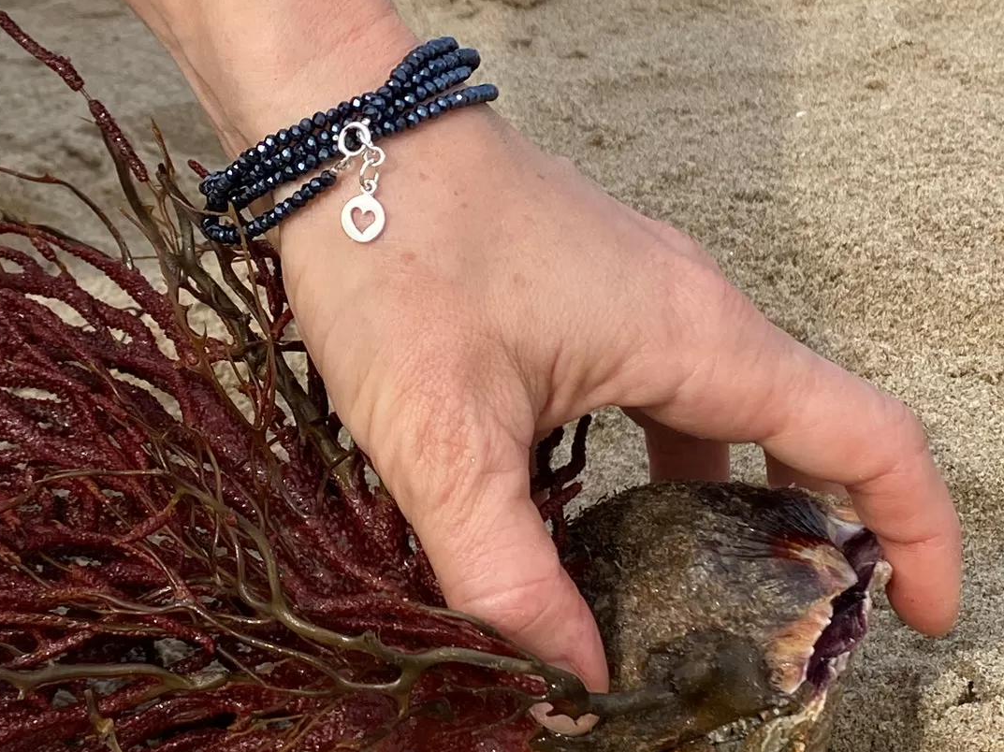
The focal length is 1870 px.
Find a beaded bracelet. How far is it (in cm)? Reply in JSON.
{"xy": [332, 137], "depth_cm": 38.7}
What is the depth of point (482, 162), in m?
0.390
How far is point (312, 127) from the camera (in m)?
0.387
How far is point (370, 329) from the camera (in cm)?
37.4
